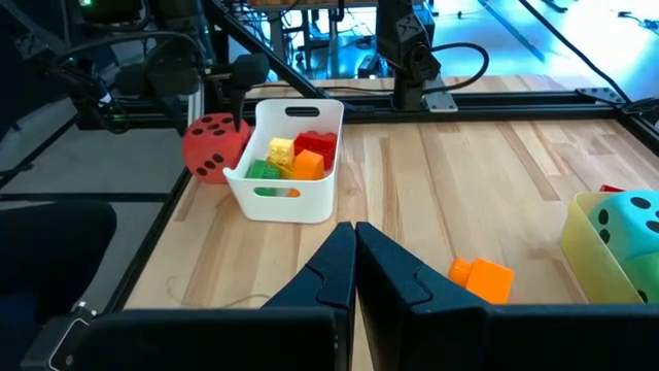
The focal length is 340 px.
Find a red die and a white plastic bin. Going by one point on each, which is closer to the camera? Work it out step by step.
Red die: at (213, 144), depth ≈ 46.8 cm
White plastic bin: at (310, 207), depth ≈ 41.7 cm
Comparison: 41.7 < 46.8
Answer: white plastic bin
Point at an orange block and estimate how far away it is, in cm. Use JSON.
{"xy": [484, 277], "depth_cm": 33.5}
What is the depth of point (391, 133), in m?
0.589
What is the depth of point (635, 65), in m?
2.558
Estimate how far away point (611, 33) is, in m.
3.066
